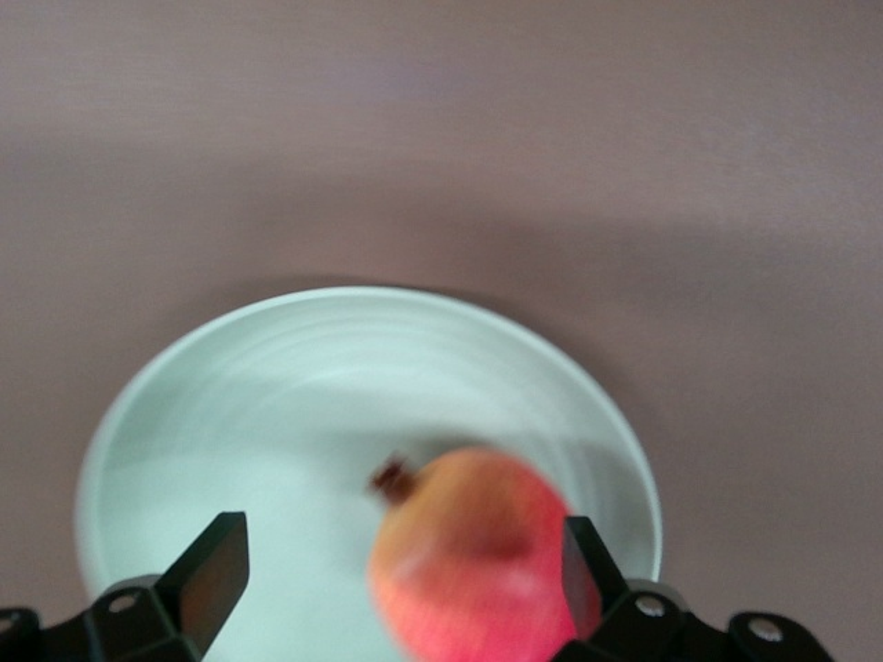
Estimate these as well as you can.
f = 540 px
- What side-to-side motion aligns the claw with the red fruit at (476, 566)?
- Centering the tool tip on the red fruit at (476, 566) calls for a sideways translation of 2.1 centimeters to the right.
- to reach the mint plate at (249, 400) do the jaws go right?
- no
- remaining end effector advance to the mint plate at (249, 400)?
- The approach depth from the fingertips to the mint plate at (249, 400) is about 5.4 centimeters.
